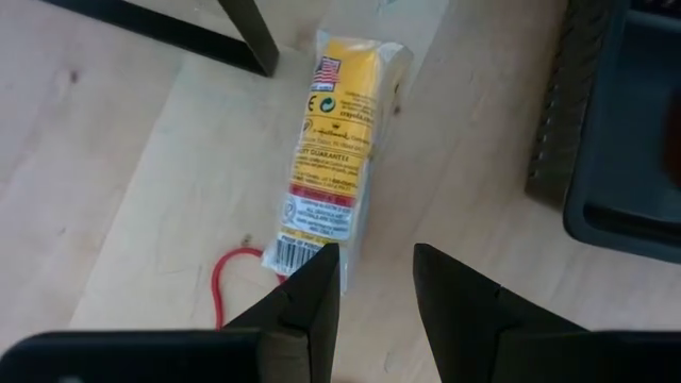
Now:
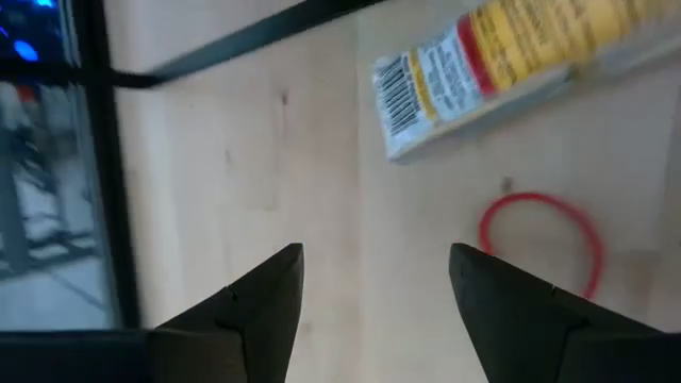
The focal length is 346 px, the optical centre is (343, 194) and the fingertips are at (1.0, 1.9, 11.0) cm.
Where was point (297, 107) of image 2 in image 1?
[86, 93]
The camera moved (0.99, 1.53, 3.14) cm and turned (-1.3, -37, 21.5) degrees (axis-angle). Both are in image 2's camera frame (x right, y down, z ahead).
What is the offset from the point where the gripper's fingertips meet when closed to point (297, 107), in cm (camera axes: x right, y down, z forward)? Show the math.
Same point in image 1: (86, 93)
Lens distortion: small
Corrected for the turn = (86, 93) rotated by (1.3, 37, -21.5) degrees = (326, 150)
Parallax in y = 150 − 107 = 43 px
Pixels from centre = 150 − 194 = -44 px
Depth = (focal length × move down − pixels from centre × move ahead) / parallax = (346 × 1.53 − (-44) × 3.14) / 43 = (529.38 − (-138.16)) / 43 = 667.54 / 43 = 15.5 cm
Right of the camera = (x − centre x) × depth / focal length = (297 − 343) × 15.5 / 346 = -2.1 cm
Down from the camera = (y − centre y) × depth / focal length = (107 − 194) × 15.5 / 346 = -3.9 cm
From the fingertips = (right, down, depth) − fingertips = (-2.1, -3.9, 15.5) − (1.0, 1.9, 11.0) = (-3.1, -5.8, 4.5) cm
Between the fingers? no
